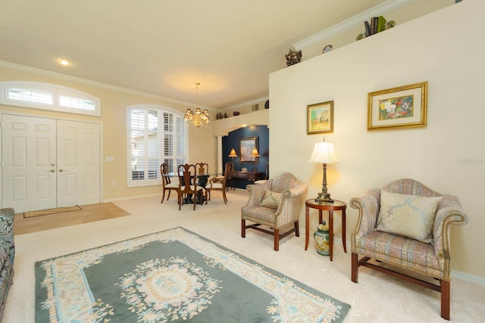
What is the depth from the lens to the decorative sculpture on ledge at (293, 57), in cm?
347.3
